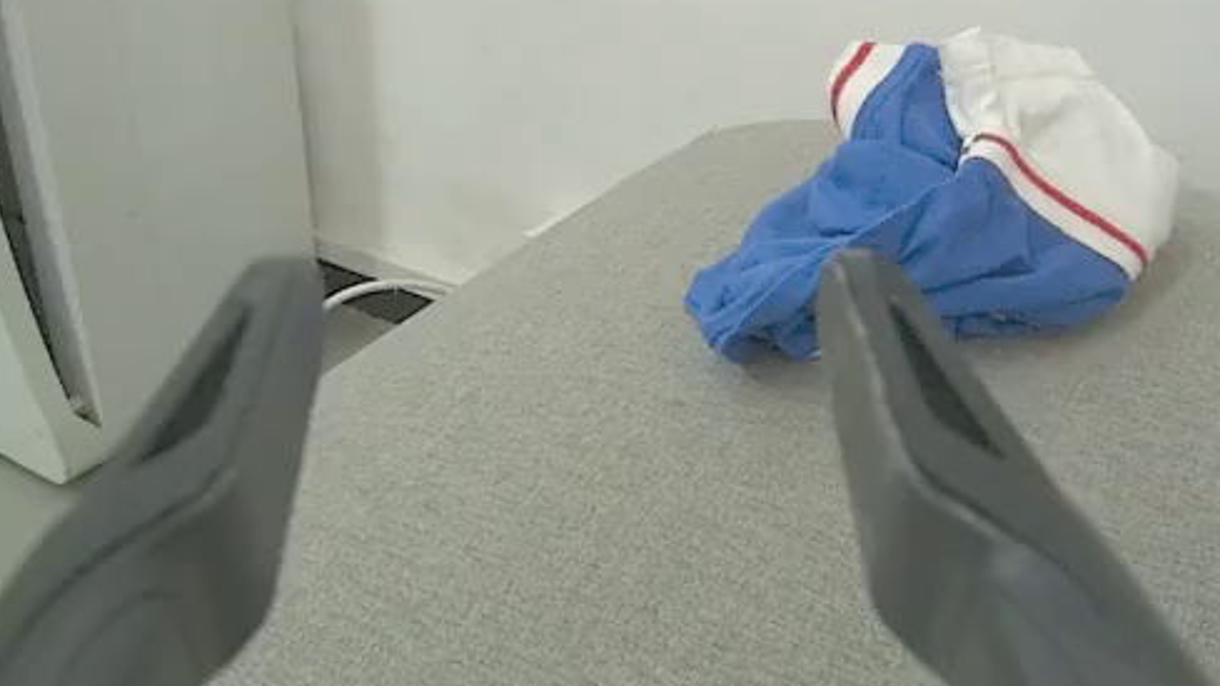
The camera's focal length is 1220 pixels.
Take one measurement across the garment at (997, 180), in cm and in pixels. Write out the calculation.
Real span ≈ 15.7 cm
Edges: (766, 206), (1175, 161)
Span in the image = √((1175 - 766)² + (206 - 161)²) = 411 px
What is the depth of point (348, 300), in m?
1.228
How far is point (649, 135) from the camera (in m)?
0.954
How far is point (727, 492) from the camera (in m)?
0.367
